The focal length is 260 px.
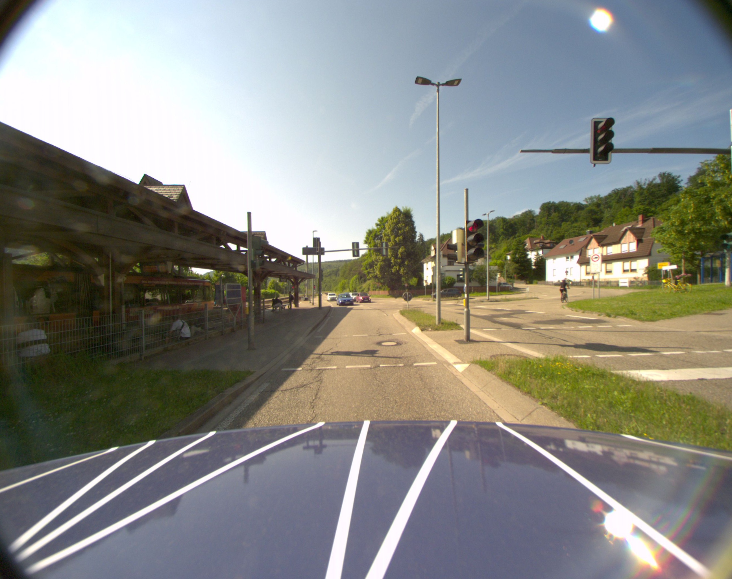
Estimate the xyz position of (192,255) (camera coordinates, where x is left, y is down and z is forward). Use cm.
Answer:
(536, -113, 786)

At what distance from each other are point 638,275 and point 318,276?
5044 centimetres

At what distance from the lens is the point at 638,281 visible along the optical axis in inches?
1590

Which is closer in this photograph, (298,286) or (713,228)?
(713,228)

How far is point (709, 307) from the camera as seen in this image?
11832 millimetres

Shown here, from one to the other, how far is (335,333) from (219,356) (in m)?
4.30

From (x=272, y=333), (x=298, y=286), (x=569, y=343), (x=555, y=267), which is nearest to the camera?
(x=569, y=343)

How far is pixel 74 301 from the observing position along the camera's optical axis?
13.1m

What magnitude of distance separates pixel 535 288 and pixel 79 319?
6618 centimetres

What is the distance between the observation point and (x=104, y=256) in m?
7.10

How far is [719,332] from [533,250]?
80740 millimetres

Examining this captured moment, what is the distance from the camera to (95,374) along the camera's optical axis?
189 inches

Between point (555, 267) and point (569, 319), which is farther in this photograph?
point (555, 267)

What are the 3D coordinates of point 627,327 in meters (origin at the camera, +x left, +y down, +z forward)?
(-10.26, 1.38, 10.15)

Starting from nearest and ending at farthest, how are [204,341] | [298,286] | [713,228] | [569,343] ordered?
[569,343] → [204,341] → [713,228] → [298,286]

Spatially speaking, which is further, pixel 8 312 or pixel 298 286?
pixel 298 286

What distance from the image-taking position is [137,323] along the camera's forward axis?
19.9 ft

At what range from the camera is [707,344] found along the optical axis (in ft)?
23.0

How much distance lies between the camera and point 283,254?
20.4m

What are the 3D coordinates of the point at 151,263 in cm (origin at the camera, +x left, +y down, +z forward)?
(803, -107, 956)

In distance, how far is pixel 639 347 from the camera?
7027 millimetres

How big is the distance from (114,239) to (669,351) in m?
13.1

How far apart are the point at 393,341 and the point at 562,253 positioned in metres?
63.2
